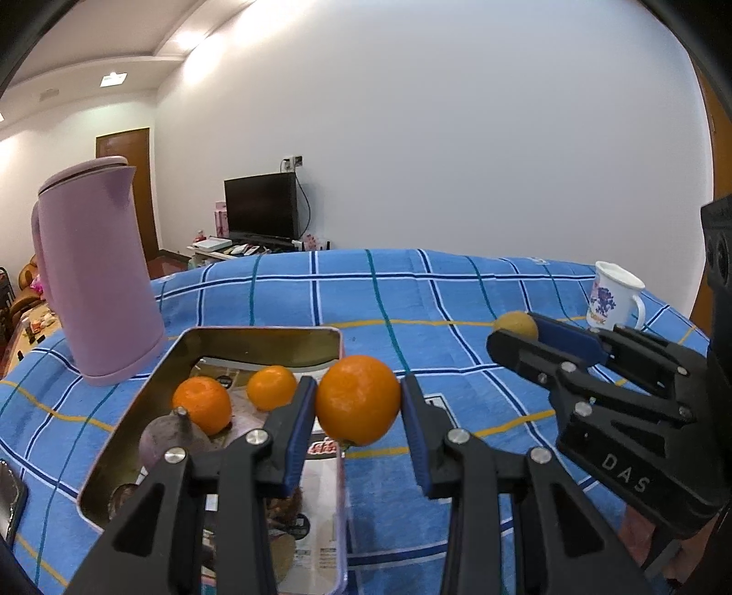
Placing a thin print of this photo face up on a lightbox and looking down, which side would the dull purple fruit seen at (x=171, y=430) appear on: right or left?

Left

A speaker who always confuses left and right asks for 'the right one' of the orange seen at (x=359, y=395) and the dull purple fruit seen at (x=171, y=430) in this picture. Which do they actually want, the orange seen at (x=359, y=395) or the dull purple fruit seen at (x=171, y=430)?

The dull purple fruit

